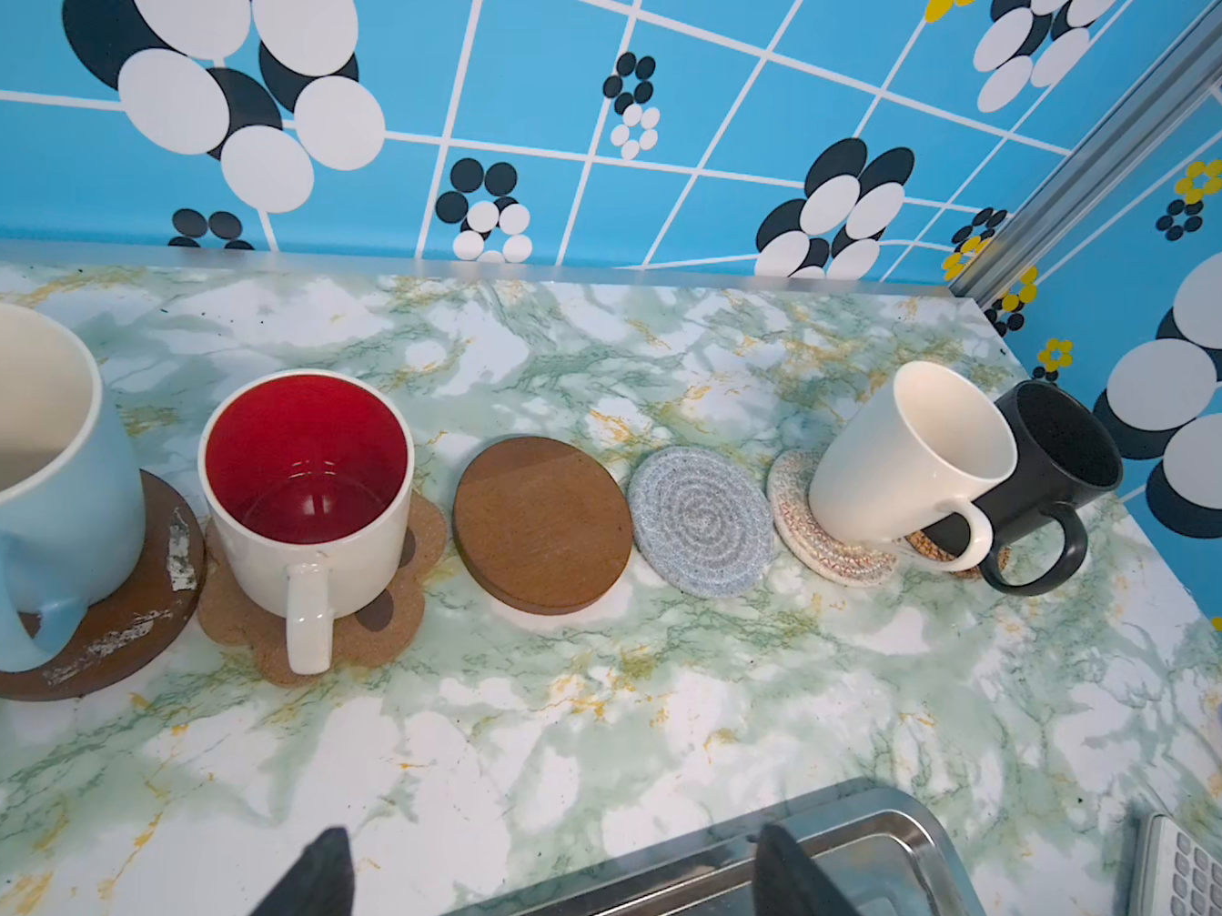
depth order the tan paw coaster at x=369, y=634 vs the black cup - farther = the black cup
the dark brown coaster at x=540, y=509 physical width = 0.11 metres
